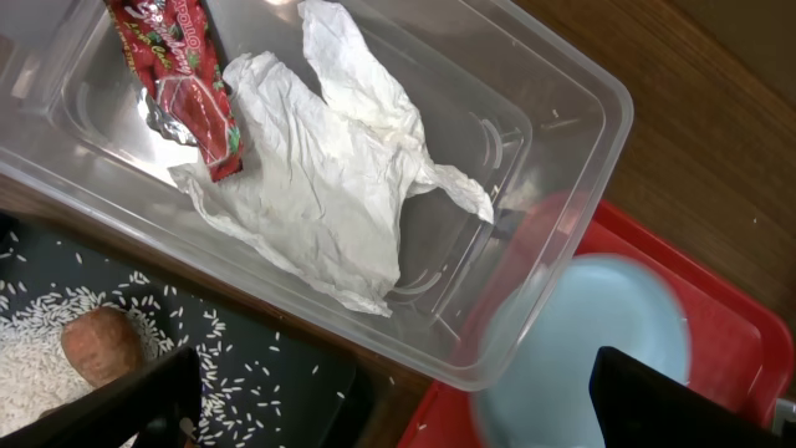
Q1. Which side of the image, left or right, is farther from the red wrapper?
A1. Right

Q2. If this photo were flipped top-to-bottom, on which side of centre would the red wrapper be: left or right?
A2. Left

